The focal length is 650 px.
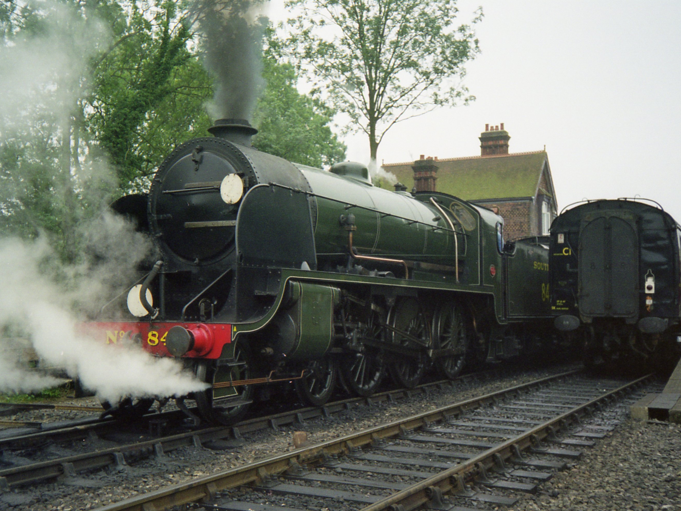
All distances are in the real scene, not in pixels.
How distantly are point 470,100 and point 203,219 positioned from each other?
13739mm

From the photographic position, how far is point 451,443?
5796 mm

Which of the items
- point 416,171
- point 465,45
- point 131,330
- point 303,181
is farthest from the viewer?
point 416,171

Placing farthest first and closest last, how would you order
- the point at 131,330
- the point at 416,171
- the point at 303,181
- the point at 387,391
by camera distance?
the point at 416,171, the point at 387,391, the point at 303,181, the point at 131,330

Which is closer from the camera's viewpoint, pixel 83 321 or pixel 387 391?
pixel 83 321

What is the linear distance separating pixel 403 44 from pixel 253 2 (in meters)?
10.6

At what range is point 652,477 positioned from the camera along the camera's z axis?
5148 millimetres

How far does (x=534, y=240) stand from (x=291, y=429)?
9602 mm

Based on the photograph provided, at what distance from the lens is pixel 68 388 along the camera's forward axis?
30.3 ft

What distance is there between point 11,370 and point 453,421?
5.85 m

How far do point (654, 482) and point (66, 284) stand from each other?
5.76 m

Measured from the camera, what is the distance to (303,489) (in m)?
4.36

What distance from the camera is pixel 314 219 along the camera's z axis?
22.9 ft

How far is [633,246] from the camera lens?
434 inches

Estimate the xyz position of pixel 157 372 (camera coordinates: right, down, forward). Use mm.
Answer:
(-1600, 1023, 5587)

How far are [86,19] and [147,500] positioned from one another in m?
10.8

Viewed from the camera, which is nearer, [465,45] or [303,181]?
[303,181]

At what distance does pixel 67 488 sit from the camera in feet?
14.3

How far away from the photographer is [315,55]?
17907mm

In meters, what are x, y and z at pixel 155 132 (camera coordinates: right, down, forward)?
(-4.42, -2.94, 15.21)

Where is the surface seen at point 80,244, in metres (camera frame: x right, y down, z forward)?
(-3.04, -0.13, 7.42)

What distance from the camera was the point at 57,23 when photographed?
986 cm

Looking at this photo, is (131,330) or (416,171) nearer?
(131,330)
